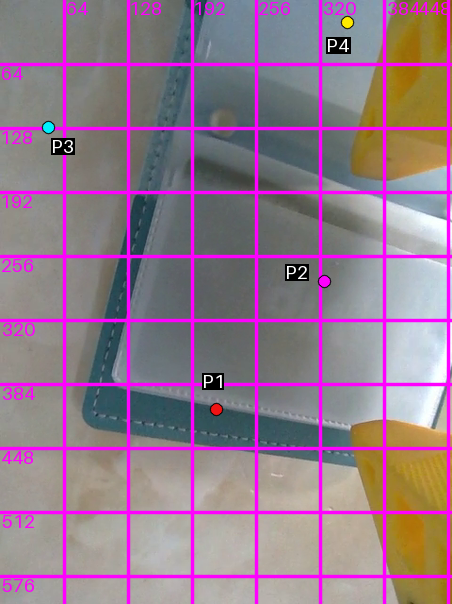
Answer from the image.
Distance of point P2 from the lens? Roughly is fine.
approx. 97 mm
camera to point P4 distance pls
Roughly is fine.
approx. 95 mm
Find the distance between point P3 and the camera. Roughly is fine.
approx. 85 mm
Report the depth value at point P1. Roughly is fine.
approx. 99 mm
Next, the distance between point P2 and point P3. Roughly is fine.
approx. 77 mm
